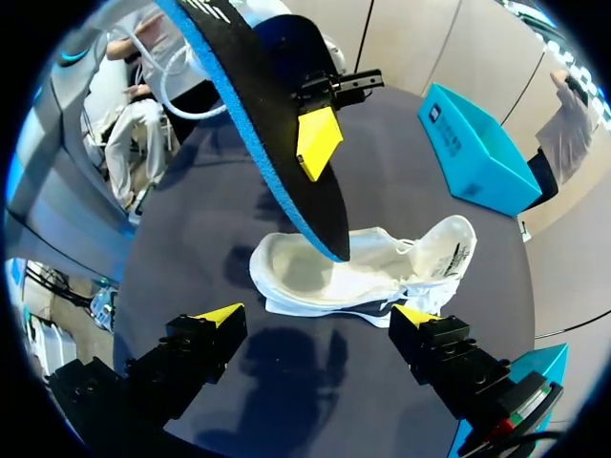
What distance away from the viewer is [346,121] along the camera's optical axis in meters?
0.447

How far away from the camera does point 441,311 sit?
26.8cm

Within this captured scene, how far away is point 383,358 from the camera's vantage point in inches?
9.20

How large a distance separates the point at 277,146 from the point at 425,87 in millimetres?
1974

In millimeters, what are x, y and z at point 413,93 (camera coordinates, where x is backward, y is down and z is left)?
(-1299, -1251, -838)

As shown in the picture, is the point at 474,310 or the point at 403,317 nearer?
the point at 403,317

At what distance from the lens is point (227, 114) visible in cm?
42.6

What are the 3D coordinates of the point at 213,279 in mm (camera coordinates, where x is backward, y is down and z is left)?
(-256, 64, 151)

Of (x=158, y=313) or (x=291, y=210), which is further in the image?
(x=158, y=313)

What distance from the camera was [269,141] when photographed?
0.062m

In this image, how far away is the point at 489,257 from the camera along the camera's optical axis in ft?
1.070

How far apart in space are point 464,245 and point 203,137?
520mm

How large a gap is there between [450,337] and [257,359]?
239mm

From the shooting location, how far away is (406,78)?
116.8 centimetres

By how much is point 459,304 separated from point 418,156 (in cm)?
34.6

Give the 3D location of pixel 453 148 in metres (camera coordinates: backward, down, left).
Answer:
(-0.363, -0.204, -0.319)

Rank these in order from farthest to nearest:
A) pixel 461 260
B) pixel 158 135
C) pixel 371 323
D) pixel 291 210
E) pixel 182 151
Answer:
pixel 158 135
pixel 182 151
pixel 371 323
pixel 461 260
pixel 291 210

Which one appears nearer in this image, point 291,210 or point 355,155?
point 291,210

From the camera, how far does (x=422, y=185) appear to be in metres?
0.380

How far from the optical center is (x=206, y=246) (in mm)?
275

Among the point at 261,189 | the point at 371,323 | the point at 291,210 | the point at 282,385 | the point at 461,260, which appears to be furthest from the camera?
the point at 261,189

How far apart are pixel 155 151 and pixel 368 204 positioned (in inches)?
58.89

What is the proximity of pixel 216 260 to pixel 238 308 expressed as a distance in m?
0.208
